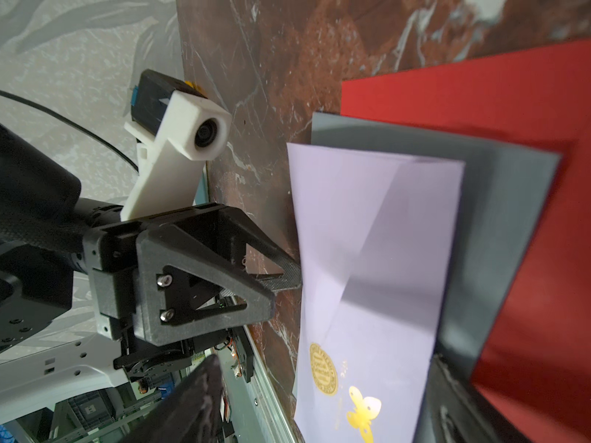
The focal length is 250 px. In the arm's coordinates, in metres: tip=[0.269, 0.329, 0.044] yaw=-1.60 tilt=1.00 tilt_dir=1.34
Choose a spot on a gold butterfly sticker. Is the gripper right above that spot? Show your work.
Gold butterfly sticker: at (368, 405)
Where the gripper would land: (384, 331)
Offset right in the image ≈ -0.007 m
Offset up in the image ≈ -0.047 m
Image right, in the arm's axes = (cos(yaw), sin(yaw)) = (cos(-1.60), sin(-1.60)) = (-0.029, -1.000)
Image up, in the arm's axes = (-sin(yaw), cos(yaw)) = (1.000, -0.029)
Move = offset right × image right + offset up × image up = -0.007 × (-0.029, -1.000) + (-0.047) × (1.000, -0.029) = (-0.047, 0.008) m
Goal = tip + move = (0.269, 0.329) + (-0.047, 0.008) = (0.222, 0.337) m
Distance to move = √((-0.047)² + 0.008²) = 0.048 m
Lined up (within 0.02 m)? 0.048 ≥ 0.02, so no
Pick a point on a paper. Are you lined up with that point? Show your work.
Paper: at (375, 205)
Where the gripper would land: (384, 331)
Offset right in the image ≈ -0.010 m
Offset up in the image ≈ 0.053 m
Image right, in the arm's axes = (cos(yaw), sin(yaw)) = (cos(-1.60), sin(-1.60)) = (-0.029, -1.000)
Image up, in the arm's axes = (-sin(yaw), cos(yaw)) = (1.000, -0.029)
Move = offset right × image right + offset up × image up = -0.010 × (-0.029, -1.000) + 0.053 × (1.000, -0.029) = (0.053, 0.008) m
Goal = tip + move = (0.269, 0.329) + (0.053, 0.008) = (0.322, 0.337) m
Distance to move = √(0.053² + 0.008²) = 0.054 m
Lined up (within 0.02 m)? 0.054 ≥ 0.02, so no
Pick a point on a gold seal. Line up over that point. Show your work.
Gold seal: at (321, 363)
Where the gripper would land: (384, 331)
Offset right in the image ≈ -0.047 m
Offset up in the image ≈ -0.054 m
Image right, in the arm's axes = (cos(yaw), sin(yaw)) = (cos(-1.60), sin(-1.60)) = (-0.029, -1.000)
Image up, in the arm's axes = (-sin(yaw), cos(yaw)) = (1.000, -0.029)
Move = offset right × image right + offset up × image up = -0.047 × (-0.029, -1.000) + (-0.054) × (1.000, -0.029) = (-0.053, 0.049) m
Goal = tip + move = (0.269, 0.329) + (-0.053, 0.049) = (0.216, 0.378) m
Distance to move = √((-0.053)² + 0.049²) = 0.072 m
Lined up to begin with (within 0.02 m)? 0.072 ≥ 0.02, so no
